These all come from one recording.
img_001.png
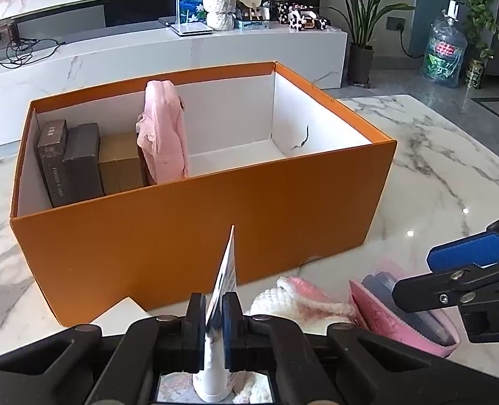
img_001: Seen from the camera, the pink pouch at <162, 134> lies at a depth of 34.0 centimeters.
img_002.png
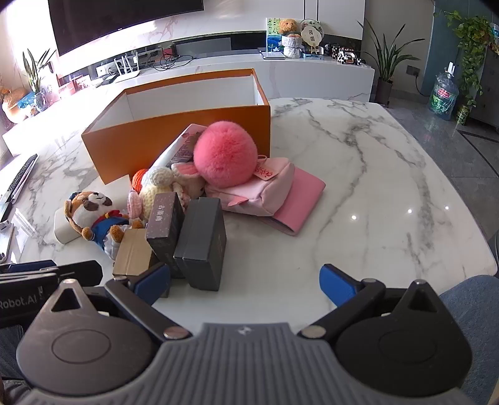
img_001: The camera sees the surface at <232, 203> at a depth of 25.3 centimeters.
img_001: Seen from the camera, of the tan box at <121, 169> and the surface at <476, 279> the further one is the tan box at <121, 169>.
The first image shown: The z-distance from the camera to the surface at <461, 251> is 18.9 centimeters.
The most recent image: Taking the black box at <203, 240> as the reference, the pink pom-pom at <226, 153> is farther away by 4.6 centimeters.
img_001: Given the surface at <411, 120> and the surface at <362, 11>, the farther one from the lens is the surface at <362, 11>.
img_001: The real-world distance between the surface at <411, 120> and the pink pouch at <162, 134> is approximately 48.0 centimeters.
